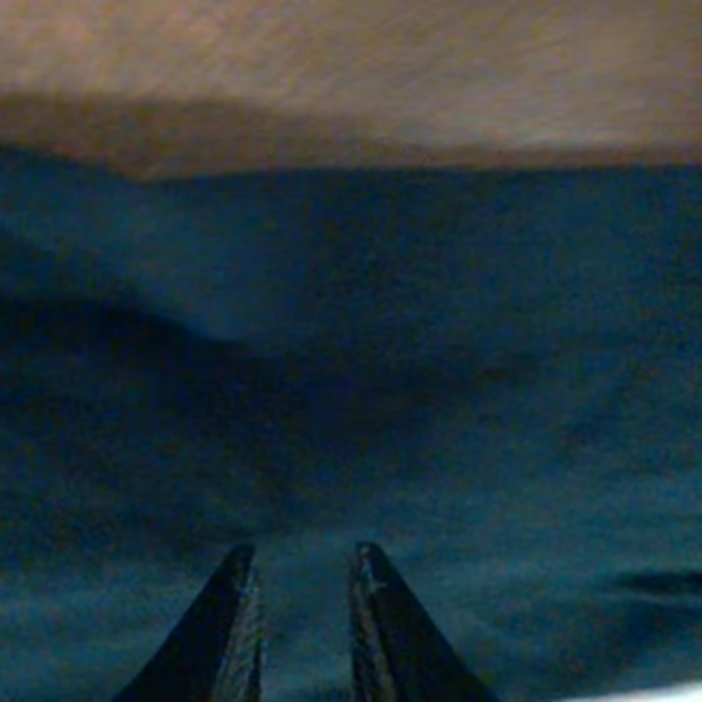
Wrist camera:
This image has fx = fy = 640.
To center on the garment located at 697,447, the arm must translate right.
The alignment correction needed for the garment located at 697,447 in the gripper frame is 4.0 inches to the right and 0.9 inches down.
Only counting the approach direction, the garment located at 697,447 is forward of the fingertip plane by 2.6 inches.
